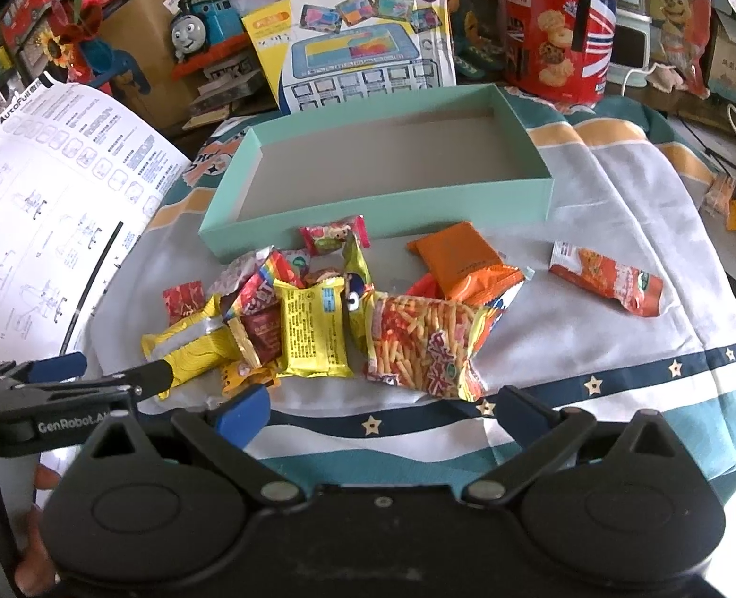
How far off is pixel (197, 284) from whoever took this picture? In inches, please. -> 13.8
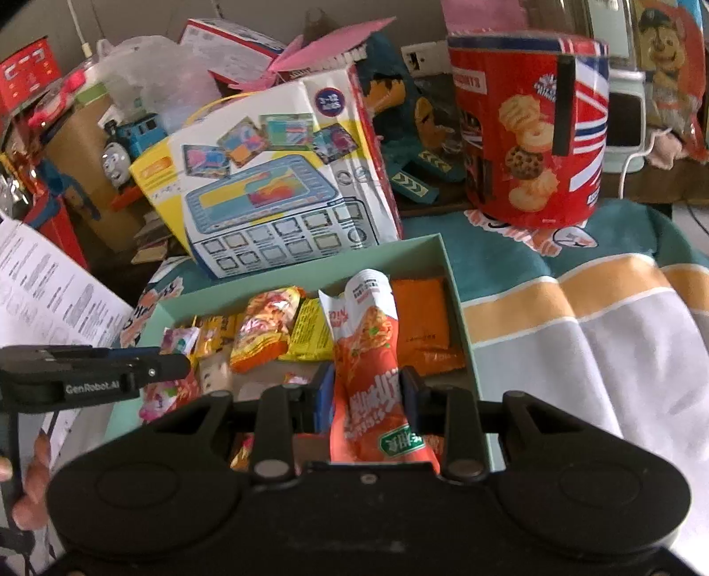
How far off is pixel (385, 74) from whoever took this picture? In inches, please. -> 19.2
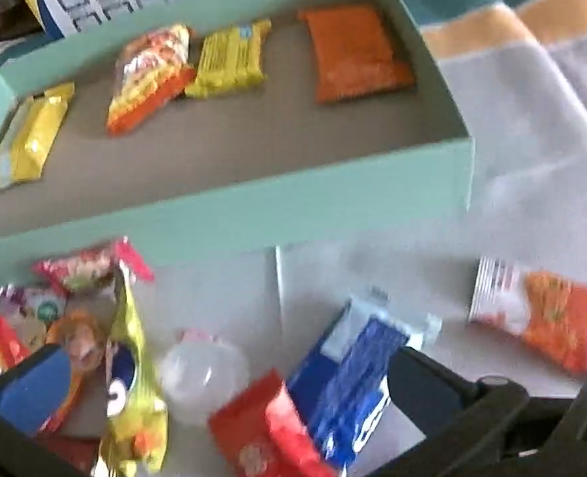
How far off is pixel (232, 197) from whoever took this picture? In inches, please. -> 9.9
